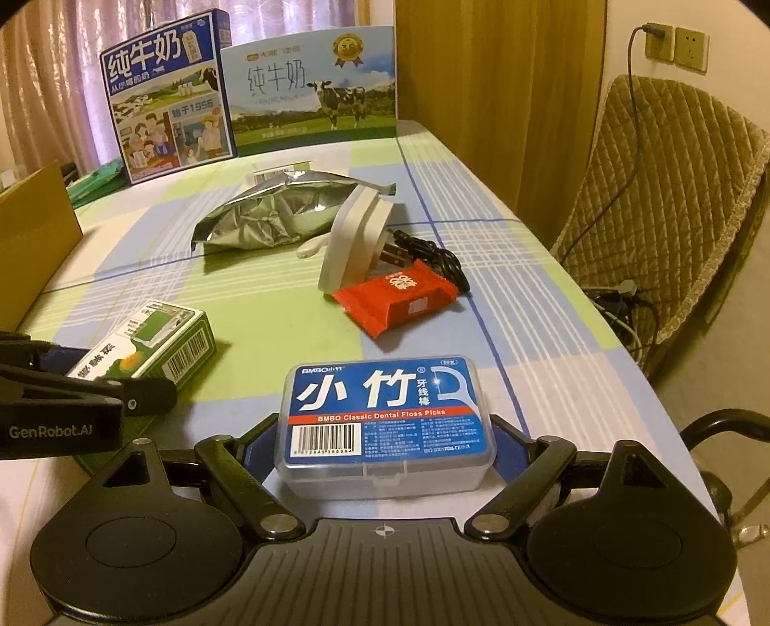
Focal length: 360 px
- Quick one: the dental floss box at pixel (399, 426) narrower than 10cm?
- Yes.
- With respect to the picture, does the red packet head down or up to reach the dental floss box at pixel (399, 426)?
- Down.
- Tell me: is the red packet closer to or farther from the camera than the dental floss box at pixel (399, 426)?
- Farther.
